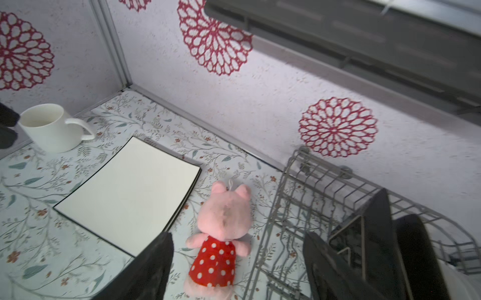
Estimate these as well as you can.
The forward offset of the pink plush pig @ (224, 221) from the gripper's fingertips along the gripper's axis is 0.170 m.
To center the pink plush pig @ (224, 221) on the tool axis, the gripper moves 0.025 m left and 0.184 m down.
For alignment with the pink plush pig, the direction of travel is left.
